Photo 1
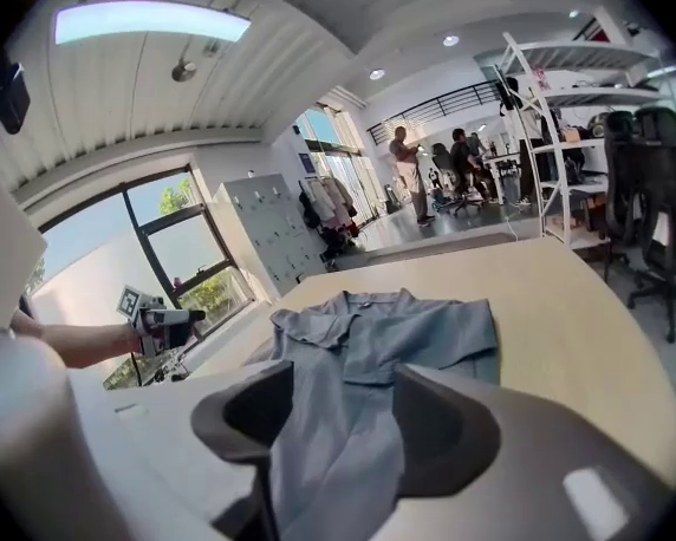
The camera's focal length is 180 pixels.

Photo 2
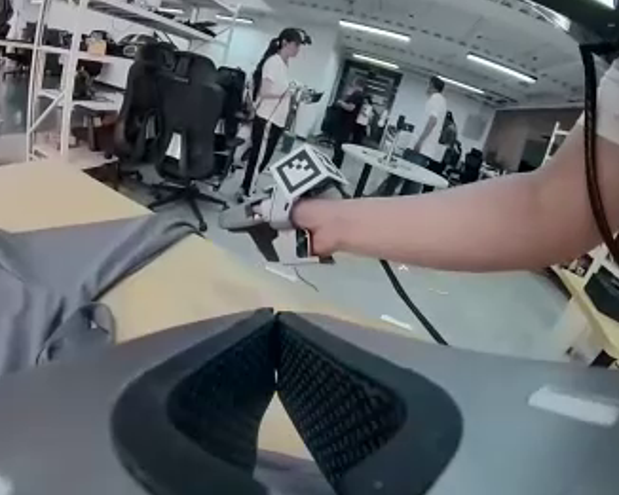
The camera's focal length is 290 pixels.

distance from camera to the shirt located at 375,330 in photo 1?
~0.28m
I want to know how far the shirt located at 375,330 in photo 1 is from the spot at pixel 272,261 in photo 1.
~1.93m
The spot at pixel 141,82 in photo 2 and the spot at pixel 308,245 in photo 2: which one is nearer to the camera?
the spot at pixel 308,245 in photo 2
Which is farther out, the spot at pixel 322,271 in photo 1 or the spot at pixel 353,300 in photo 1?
the spot at pixel 322,271 in photo 1
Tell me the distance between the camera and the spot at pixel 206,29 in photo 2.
~2.34m
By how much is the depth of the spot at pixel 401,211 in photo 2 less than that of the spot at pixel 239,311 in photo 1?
1.91m
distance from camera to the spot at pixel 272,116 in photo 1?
~2.22m
